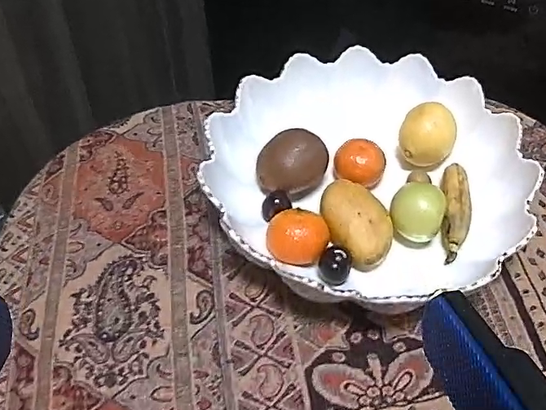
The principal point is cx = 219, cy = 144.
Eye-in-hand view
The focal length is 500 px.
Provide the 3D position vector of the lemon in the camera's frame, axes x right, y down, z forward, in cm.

[18.7, -1.7, 41.7]

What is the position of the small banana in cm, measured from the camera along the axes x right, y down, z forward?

[19.6, 3.9, 37.5]

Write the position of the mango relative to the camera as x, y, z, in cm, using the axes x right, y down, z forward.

[10.7, 5.5, 37.0]

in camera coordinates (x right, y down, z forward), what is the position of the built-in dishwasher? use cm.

[25.5, -15.6, 55.4]

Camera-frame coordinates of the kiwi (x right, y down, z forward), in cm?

[6.3, 0.8, 41.1]

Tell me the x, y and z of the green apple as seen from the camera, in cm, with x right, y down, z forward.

[15.7, 4.8, 36.4]

